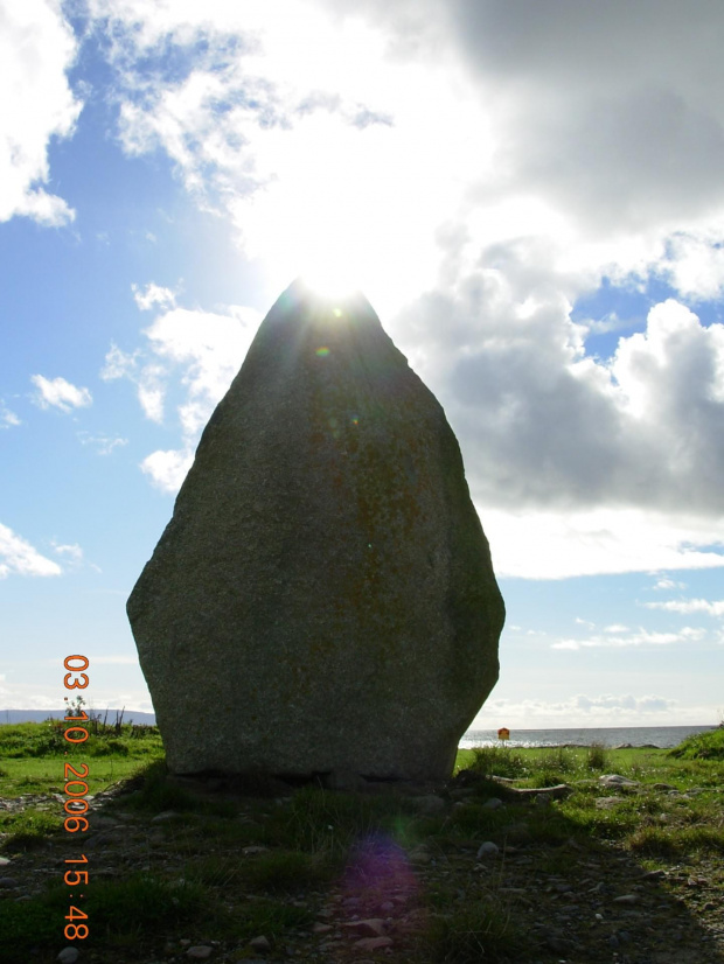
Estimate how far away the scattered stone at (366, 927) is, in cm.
519.1
